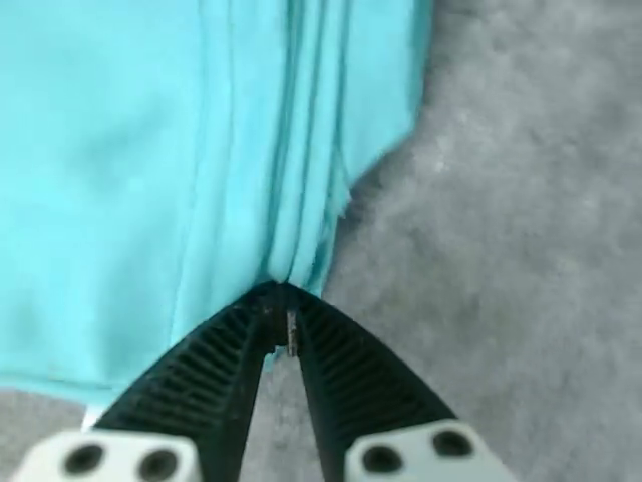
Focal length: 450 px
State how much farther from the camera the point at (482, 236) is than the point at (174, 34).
around 2.1 centimeters
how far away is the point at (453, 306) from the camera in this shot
around 14.0 centimeters
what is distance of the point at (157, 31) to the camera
around 11.1 centimeters
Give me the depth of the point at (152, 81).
around 11.5 centimeters
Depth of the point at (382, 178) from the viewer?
around 12.5 centimeters
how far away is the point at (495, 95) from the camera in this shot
around 11.7 centimeters
